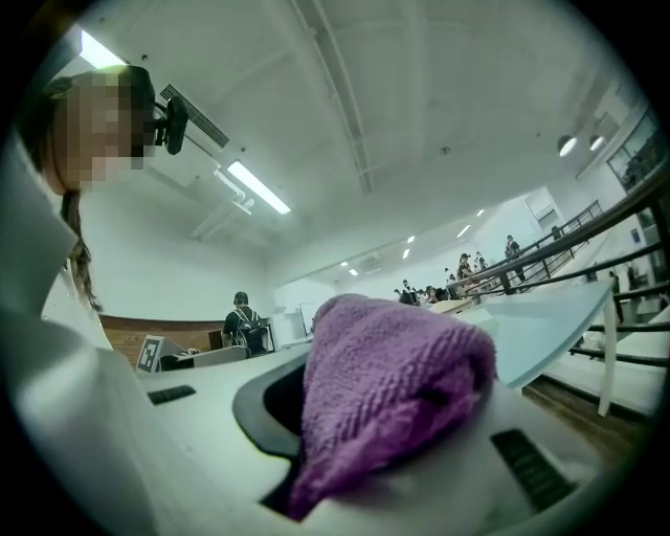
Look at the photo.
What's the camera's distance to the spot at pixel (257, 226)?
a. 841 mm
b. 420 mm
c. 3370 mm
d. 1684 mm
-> c.
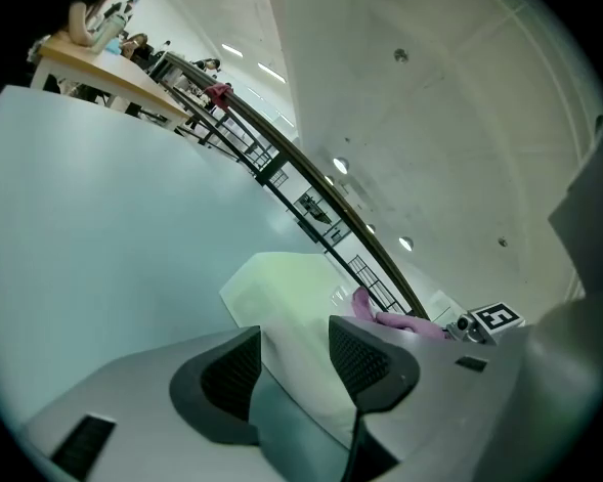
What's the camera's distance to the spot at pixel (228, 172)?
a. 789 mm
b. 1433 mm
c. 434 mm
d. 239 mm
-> c.
